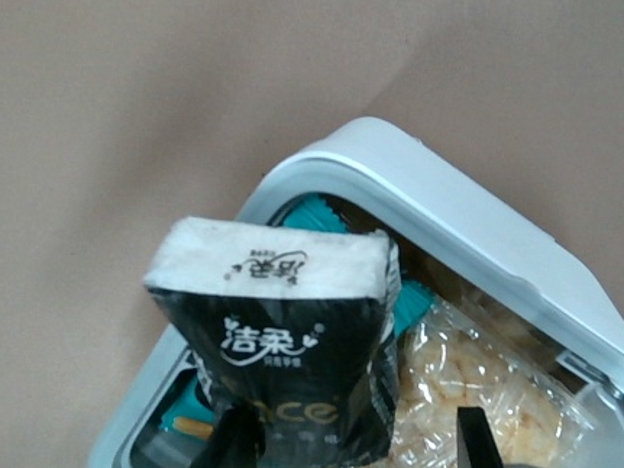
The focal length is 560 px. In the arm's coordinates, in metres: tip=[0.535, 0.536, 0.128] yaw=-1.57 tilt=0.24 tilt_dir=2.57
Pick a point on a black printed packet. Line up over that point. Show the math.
Black printed packet: pixel (280, 315)
Where the gripper would land: (354, 432)
Gap right in the image ≈ -0.007 m
Gap up in the image ≈ 0.055 m
Image right, in the arm's axes = (cos(yaw), sin(yaw)) = (cos(-1.57), sin(-1.57)) = (0.001, -1.000)
Image up, in the arm's axes = (-sin(yaw), cos(yaw)) = (1.000, 0.001)
Move = gap right * image right + gap up * image up = -0.007 * (0.001, -1.000) + 0.055 * (1.000, 0.001) = (0.055, 0.007) m
Goal = tip + move = (0.535, 0.536) + (0.055, 0.007) = (0.590, 0.543) m
Distance to move = sqrt(0.055^2 + 0.007^2) = 0.055 m
Lined up to begin with (within 0.02 m)? 0.055 >= 0.02, so no
